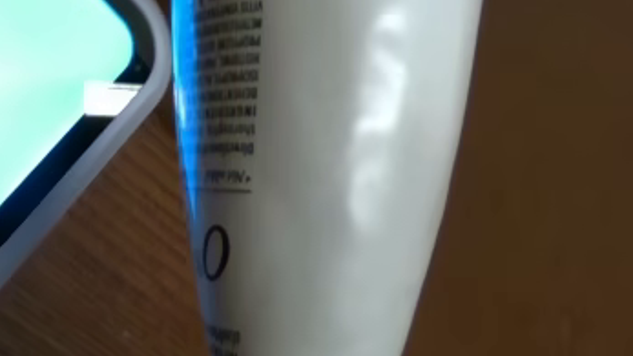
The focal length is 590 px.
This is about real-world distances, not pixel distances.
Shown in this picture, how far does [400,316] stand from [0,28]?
0.128 m

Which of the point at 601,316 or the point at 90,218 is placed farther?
the point at 601,316

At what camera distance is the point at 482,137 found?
0.258 meters

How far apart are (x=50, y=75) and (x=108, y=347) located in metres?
0.122

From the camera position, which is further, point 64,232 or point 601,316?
point 601,316

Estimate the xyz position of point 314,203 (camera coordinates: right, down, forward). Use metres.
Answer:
(0.000, 0.003, 0.063)

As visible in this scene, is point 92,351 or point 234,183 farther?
point 92,351

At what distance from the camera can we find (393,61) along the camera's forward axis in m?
0.063

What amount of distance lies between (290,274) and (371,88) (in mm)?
22

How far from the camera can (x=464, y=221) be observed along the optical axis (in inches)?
11.62

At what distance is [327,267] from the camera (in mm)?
64

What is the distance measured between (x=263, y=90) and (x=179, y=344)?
21.5 cm

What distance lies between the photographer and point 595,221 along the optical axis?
0.270m

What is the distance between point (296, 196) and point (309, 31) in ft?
0.057

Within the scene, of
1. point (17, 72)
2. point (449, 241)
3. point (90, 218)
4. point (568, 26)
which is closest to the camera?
point (17, 72)

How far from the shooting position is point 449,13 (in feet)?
0.216

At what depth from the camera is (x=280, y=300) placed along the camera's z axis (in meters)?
0.064

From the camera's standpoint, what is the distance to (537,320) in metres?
0.328

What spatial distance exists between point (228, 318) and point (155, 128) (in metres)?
0.222

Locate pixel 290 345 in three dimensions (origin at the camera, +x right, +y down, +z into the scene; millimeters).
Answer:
(-3, 18, 65)

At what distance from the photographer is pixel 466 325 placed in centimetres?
35.0

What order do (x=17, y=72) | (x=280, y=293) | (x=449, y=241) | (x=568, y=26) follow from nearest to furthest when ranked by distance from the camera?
(x=280, y=293)
(x=17, y=72)
(x=568, y=26)
(x=449, y=241)

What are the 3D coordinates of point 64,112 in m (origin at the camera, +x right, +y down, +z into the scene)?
(-0.067, -0.017, 0.154)
